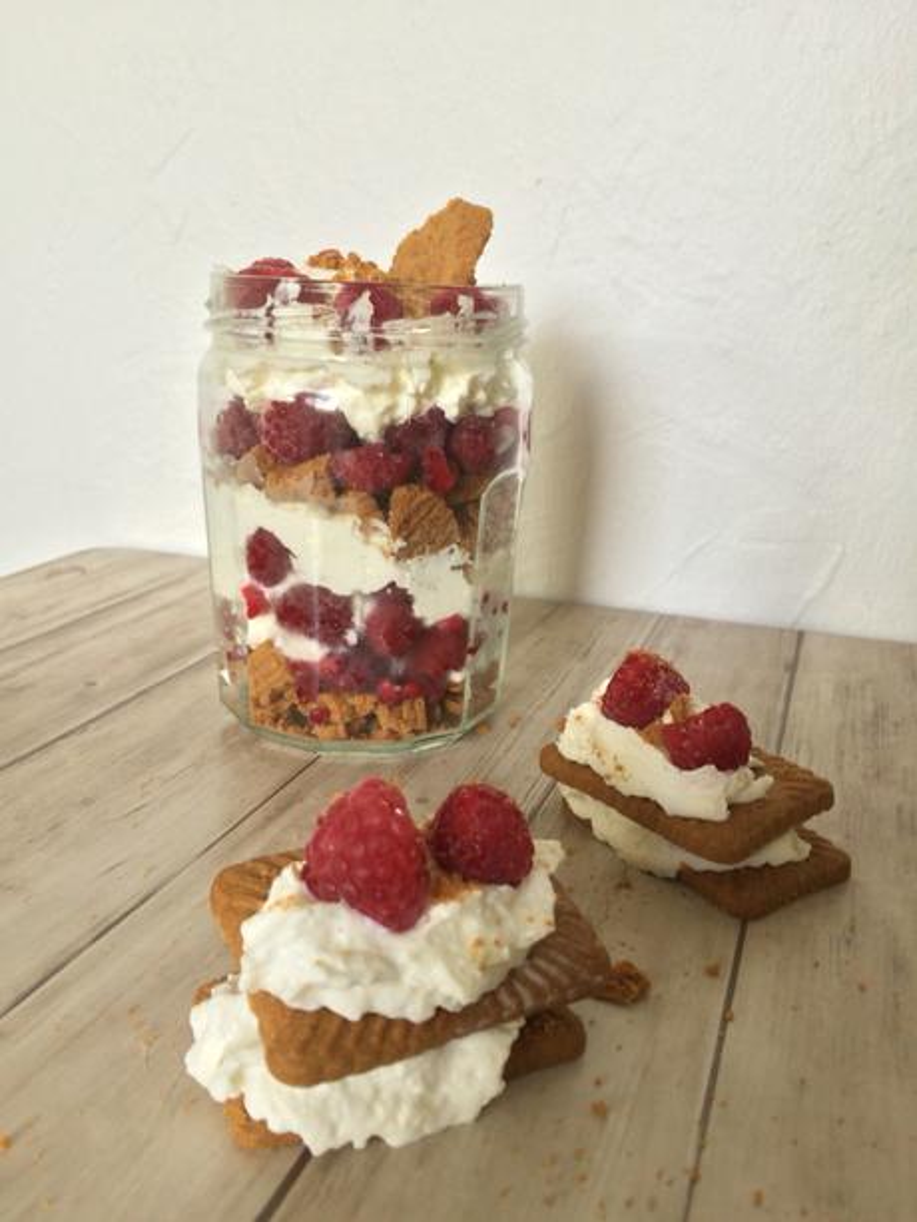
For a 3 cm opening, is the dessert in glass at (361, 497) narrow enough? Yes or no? No
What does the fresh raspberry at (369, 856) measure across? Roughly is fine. Approx. 2 cm
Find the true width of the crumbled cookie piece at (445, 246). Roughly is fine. Approx. 2 cm
